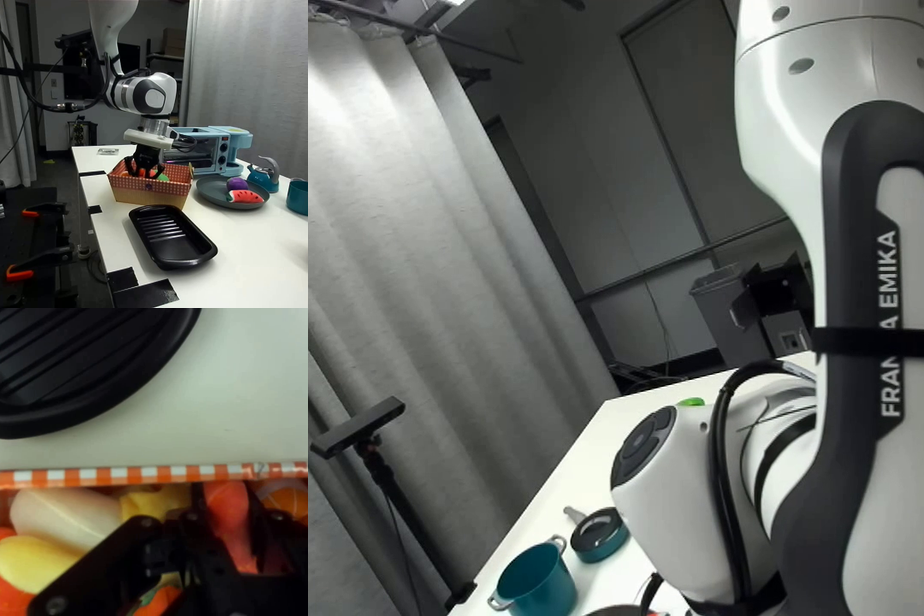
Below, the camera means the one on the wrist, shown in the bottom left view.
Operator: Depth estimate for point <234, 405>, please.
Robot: 217 mm.
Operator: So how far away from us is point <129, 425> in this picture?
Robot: 211 mm.
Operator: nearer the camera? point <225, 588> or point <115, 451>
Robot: Point <225, 588>.
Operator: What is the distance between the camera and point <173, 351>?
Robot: 182 mm.
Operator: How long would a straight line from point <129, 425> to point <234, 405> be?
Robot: 74 mm.
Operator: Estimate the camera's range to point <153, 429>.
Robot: 213 mm.
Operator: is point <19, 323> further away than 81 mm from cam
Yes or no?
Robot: Yes.
